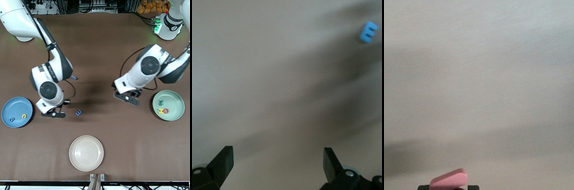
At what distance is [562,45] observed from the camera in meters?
0.24

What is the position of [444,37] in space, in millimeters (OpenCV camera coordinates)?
(-30, -50, 215)

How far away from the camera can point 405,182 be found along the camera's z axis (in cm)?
23.6

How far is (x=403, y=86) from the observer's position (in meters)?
0.22

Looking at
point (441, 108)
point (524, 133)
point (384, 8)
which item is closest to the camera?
point (384, 8)

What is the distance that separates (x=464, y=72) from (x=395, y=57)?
0.06 m

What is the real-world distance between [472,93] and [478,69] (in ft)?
0.07

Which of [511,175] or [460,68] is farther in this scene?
[511,175]

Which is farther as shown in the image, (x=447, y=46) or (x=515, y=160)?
(x=515, y=160)

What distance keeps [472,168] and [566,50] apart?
5.77 inches

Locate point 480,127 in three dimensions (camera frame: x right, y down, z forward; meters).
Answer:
(0.001, 0.032, 0.238)

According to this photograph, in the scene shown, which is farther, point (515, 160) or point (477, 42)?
point (515, 160)

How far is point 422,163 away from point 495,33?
141 mm

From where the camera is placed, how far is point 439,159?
23.7 centimetres

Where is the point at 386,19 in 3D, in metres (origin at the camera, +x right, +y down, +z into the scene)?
(-0.077, -0.062, 0.203)

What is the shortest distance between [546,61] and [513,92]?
4.1 cm

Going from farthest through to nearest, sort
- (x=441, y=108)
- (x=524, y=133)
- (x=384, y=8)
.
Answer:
(x=524, y=133) > (x=441, y=108) > (x=384, y=8)

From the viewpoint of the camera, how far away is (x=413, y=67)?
0.706 ft

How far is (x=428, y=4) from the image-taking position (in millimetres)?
207

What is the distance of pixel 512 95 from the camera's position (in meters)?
0.24

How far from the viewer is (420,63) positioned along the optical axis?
0.21 m

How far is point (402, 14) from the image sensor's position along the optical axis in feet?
0.67

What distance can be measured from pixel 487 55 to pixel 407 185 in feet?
0.49
